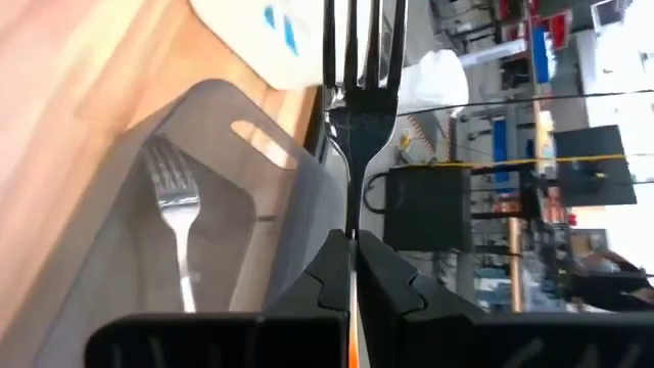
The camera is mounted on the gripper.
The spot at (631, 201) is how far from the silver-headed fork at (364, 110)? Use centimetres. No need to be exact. 293 centimetres
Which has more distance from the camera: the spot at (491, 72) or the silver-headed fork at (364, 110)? the spot at (491, 72)
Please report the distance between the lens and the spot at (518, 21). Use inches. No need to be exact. 149 inches
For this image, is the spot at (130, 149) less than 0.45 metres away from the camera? yes
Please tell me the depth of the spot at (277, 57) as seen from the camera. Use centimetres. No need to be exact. 27 centimetres
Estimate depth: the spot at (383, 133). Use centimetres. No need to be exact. 9 centimetres
